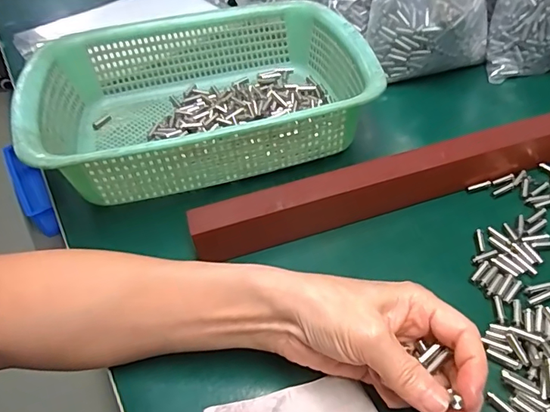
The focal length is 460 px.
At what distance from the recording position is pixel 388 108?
521 millimetres

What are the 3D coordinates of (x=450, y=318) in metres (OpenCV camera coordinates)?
(0.094, 0.060, 0.239)

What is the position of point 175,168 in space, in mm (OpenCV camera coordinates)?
(-79, -30, 381)

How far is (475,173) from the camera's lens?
378 millimetres

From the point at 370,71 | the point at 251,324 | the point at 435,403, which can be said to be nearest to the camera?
the point at 435,403

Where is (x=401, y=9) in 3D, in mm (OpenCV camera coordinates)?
(130, -203, 463)

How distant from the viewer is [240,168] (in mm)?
403

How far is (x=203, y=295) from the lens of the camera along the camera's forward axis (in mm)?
275

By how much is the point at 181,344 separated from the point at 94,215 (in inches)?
8.37

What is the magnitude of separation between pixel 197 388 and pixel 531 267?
241 mm

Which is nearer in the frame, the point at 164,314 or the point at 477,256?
the point at 164,314

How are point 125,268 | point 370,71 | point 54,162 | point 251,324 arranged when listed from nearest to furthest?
1. point 251,324
2. point 125,268
3. point 54,162
4. point 370,71

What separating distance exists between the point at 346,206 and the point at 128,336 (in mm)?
175

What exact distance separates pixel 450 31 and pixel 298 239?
0.895ft

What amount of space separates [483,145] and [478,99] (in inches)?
6.87

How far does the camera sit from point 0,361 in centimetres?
31.4

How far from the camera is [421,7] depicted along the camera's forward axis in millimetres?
459

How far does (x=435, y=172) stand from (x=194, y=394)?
23.6 centimetres

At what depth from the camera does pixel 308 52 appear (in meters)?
0.525

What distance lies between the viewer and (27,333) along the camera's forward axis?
292 millimetres

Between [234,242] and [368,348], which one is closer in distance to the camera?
[368,348]

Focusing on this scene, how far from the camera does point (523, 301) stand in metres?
0.295

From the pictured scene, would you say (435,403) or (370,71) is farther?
(370,71)
